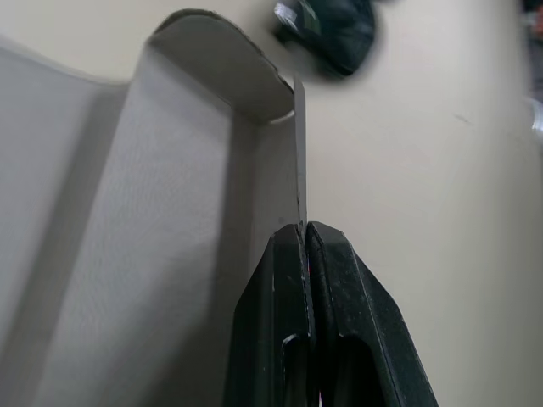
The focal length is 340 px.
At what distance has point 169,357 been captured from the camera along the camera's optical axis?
8.6 cm

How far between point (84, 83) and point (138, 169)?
3.6cm

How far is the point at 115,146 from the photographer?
97mm

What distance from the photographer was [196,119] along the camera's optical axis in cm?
11.9

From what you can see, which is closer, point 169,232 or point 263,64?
point 169,232

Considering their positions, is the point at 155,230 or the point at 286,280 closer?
the point at 286,280

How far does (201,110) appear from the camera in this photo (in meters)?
0.122

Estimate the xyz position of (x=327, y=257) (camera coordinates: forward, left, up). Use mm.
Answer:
(70, -12, -12)

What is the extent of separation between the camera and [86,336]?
77 millimetres

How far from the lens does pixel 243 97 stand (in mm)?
131

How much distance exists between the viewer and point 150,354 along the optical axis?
0.084 metres

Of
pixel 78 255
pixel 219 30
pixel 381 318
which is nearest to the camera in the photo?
pixel 381 318

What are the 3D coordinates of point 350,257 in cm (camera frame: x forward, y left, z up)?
(7.3, -1.8, -1.2)

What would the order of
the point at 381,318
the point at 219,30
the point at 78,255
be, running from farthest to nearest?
the point at 219,30 → the point at 78,255 → the point at 381,318

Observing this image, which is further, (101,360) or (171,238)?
(171,238)

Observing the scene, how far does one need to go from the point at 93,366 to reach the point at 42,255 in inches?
1.18

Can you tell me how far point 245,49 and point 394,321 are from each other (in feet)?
0.322

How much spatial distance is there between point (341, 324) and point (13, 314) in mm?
73

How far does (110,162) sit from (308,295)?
0.067 m

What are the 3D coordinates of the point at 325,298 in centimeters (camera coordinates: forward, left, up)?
(6.4, -1.0, -1.8)

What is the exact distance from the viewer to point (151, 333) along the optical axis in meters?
0.086

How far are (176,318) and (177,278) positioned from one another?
11 mm

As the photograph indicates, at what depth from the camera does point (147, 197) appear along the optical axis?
97mm
